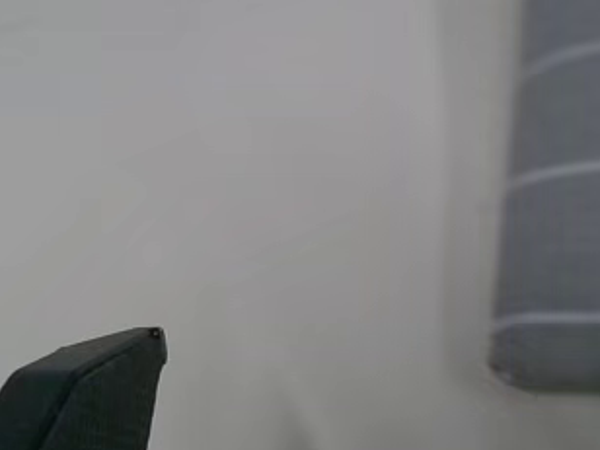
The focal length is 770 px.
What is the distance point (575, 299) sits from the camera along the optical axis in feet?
0.449

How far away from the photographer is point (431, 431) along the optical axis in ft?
0.455

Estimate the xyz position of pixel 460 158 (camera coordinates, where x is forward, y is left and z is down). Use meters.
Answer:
(0.198, -0.041, -0.017)

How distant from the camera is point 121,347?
0.293 feet

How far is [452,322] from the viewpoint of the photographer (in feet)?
0.515

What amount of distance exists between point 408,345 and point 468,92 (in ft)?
0.306

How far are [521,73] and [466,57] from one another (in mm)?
41

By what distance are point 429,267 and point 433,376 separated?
31 millimetres

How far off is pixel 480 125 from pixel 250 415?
0.103 metres

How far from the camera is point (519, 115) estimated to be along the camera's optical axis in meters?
0.185

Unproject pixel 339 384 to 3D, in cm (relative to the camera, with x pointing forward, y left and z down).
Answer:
(15.2, -0.8, 3.2)

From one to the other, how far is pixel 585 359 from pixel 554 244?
25 millimetres

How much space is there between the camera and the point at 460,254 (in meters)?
0.171

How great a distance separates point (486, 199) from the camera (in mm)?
183

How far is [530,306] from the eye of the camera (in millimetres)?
139

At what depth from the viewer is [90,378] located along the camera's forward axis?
0.255ft

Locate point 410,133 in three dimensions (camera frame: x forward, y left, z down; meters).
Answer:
(0.212, -0.030, -0.025)

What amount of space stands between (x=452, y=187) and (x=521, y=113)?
2.4cm
